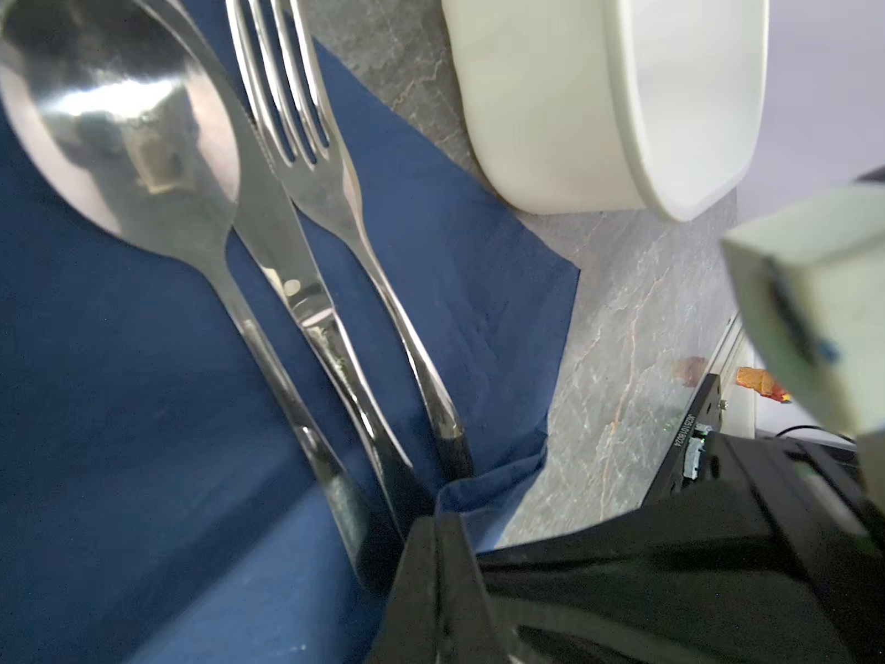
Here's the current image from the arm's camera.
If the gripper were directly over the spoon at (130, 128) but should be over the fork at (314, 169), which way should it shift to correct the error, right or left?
right
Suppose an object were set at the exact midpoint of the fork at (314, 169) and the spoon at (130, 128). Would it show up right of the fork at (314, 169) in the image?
no
